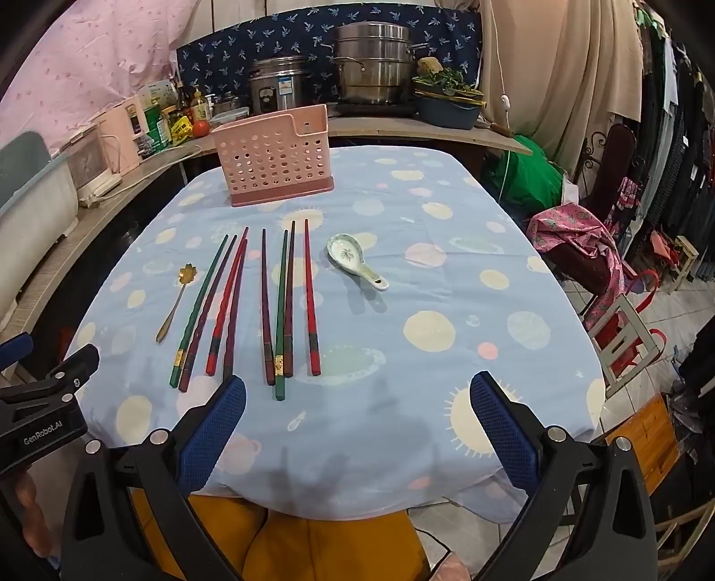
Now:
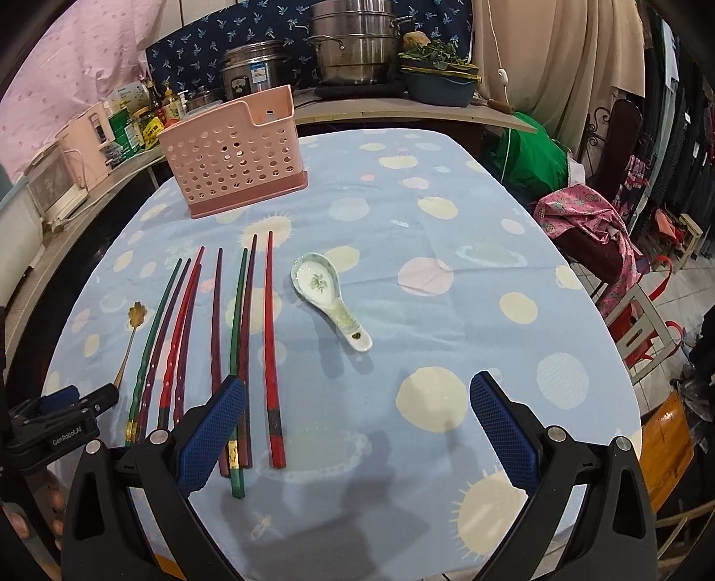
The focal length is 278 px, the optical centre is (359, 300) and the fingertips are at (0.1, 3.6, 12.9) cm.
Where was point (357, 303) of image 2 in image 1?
[375, 269]
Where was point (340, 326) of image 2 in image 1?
[366, 277]
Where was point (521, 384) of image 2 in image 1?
[495, 328]
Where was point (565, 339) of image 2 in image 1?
[531, 303]
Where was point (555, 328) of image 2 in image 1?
[523, 295]
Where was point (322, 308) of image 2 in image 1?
[351, 270]
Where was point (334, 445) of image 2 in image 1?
[358, 358]
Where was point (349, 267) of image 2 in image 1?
[369, 246]
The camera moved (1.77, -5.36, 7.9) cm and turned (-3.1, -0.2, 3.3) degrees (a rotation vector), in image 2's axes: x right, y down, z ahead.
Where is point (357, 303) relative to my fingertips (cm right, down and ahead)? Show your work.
In image 1: (375, 269)
Lens distortion: small
With the camera's turn undone = (375, 269) rotated by (3.1, 0.2, -3.3) degrees = (374, 253)
Disparity in y = 253 − 303 = -50 px
Pixels from centre = 253 − 300 = -47 px
Depth = (focal length × move down − pixels from centre × move ahead) / disparity = (278 × (-5.36) − (-47) × 7.9) / (-50) = (-1490.08 − (-371.3)) / (-50) = -1118.78 / (-50) = 22.4 cm
Right of the camera = (x − centre x) × depth / focal length = (357 − 359) × 22.4 / 278 = -0.2 cm
Down from the camera = (y − centre y) × depth / focal length = (303 − 300) × 22.4 / 278 = 0.2 cm
Offset = (right, down, depth) − fingertips = (-0.2, 0.2, 22.4) − (0.1, 3.6, 12.9) = (-0.3, -3.4, 9.5) cm
If I closed now, would that point be between the fingertips? no
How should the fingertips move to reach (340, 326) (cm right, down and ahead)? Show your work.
In image 1: (366, 277)
Lens distortion: small
With the camera's turn undone = (366, 277) rotated by (3.1, 0.2, -3.3) degrees = (365, 261)
Disparity in y = 261 − 326 = -65 px
Pixels from centre = 261 − 300 = -39 px
Depth = (focal length × move down − pixels from centre × move ahead) / disparity = (278 × (-5.36) − (-39) × 7.9) / (-65) = (-1490.08 − (-308.1)) / (-65) = -1181.98 / (-65) = 18.2 cm
Right of the camera = (x − centre x) × depth / focal length = (340 − 359) × 18.2 / 278 = -1.2 cm
Down from the camera = (y − centre y) × depth / focal length = (326 − 300) × 18.2 / 278 = 1.7 cm
Offset = (right, down, depth) − fingertips = (-1.2, 1.7, 18.2) − (0.1, 3.6, 12.9) = (-1.3, -1.9, 5.3) cm
If I closed now, would that point be between the fingertips? no
